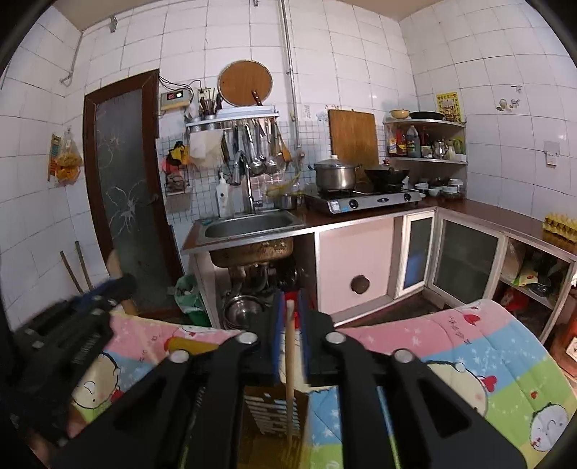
The point at (173, 235) appears at a camera distance of 1.38 m.
The distance separating the point at (338, 48) and the point at (192, 176) is roughly 1.54 m.
In camera coordinates, the point at (145, 207) has a depth of 1.28 m.
The z-distance from the camera to the point at (308, 285) is 1.23 m.
Going straight from the point at (392, 282) to the point at (145, 207) covers 1.76 m.
In camera coordinates, the point at (440, 200) has a depth of 1.42 m.
The image puts the point at (392, 282) at a depth of 1.37 m.
